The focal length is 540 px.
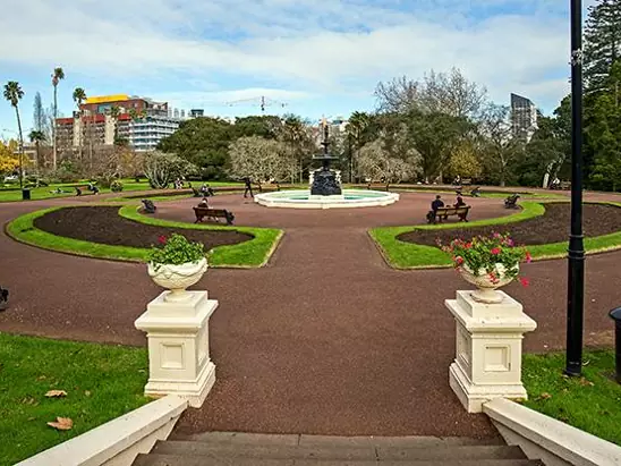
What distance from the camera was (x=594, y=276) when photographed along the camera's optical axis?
11.3 meters

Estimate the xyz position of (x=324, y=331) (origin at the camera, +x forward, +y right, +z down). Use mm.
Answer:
(7755, 204, 1413)

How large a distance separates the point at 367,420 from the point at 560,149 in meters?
48.6

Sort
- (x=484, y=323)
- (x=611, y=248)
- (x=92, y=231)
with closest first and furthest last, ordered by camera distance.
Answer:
(x=484, y=323) → (x=611, y=248) → (x=92, y=231)

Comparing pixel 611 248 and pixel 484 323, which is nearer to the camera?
pixel 484 323

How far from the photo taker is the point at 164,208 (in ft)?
89.1

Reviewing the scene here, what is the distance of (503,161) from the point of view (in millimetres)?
50830

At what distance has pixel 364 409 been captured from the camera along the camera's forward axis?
17.0ft

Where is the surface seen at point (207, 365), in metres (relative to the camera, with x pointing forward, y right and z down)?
(5.73, -1.08, 1.40)

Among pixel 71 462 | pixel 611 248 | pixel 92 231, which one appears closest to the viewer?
pixel 71 462

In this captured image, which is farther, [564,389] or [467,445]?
[564,389]

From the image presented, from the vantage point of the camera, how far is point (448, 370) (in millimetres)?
6217

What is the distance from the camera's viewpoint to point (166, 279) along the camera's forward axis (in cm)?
515

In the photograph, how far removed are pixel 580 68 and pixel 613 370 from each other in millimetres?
3369

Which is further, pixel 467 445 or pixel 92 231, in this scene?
pixel 92 231

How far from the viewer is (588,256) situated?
529 inches

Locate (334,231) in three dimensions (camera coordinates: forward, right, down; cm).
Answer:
(1748, 79, -4)

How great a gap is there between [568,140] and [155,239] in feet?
143

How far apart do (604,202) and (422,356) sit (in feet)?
75.6

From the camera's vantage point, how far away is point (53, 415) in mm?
4833

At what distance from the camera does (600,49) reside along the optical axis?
54.8m

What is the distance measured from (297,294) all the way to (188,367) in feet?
15.9

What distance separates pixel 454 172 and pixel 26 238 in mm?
40603
